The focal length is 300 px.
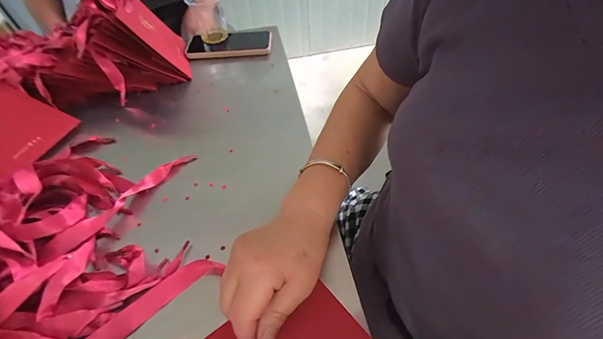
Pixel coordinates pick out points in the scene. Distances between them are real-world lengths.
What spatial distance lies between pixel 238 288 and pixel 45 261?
220mm

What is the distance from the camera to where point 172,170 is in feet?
1.276

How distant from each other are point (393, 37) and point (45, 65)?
508 mm

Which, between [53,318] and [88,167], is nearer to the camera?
[53,318]

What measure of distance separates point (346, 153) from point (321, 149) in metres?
0.030

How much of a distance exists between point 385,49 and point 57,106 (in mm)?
508

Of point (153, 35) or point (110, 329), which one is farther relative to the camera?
point (153, 35)

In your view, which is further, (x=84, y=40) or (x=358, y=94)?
(x=84, y=40)

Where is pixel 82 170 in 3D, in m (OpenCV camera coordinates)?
(-0.285, 0.001, 0.386)

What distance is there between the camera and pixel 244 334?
0.229m

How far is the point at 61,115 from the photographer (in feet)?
1.500

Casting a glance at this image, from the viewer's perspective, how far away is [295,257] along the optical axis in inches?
9.53

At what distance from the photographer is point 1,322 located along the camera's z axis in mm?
257

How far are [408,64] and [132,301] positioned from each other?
1.116 ft

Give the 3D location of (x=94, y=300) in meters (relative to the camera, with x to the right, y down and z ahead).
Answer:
(-0.188, 0.119, 0.269)

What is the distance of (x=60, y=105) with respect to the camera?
477 mm

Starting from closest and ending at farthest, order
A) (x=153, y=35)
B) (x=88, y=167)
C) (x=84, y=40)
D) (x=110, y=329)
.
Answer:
(x=110, y=329) < (x=88, y=167) < (x=84, y=40) < (x=153, y=35)

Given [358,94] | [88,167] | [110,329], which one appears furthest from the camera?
[88,167]

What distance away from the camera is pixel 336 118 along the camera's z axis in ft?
1.132

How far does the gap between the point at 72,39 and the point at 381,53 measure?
0.473m

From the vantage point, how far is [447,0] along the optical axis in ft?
0.689

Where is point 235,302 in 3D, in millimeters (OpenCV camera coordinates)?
(-51, 103, 231)

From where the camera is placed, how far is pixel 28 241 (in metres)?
0.303
